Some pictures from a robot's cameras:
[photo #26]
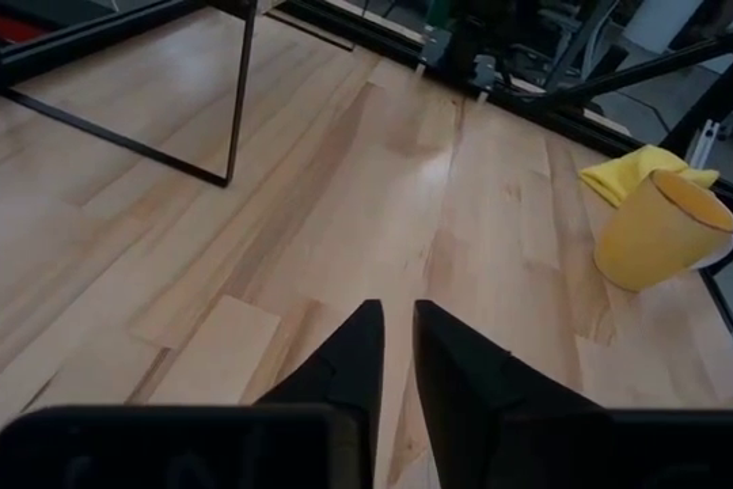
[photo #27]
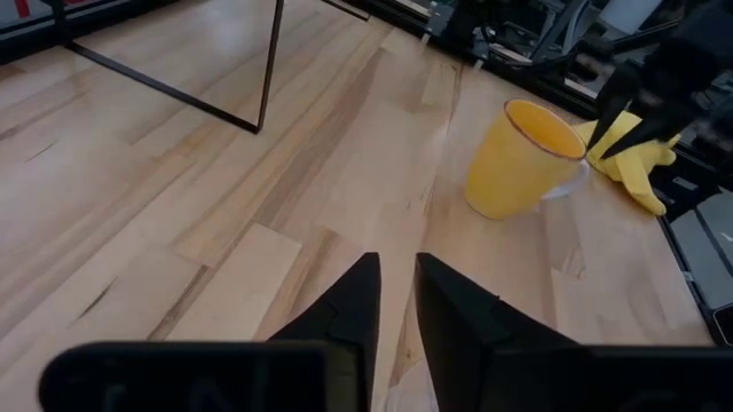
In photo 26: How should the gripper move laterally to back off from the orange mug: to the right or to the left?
left
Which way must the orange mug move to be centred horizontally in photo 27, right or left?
left
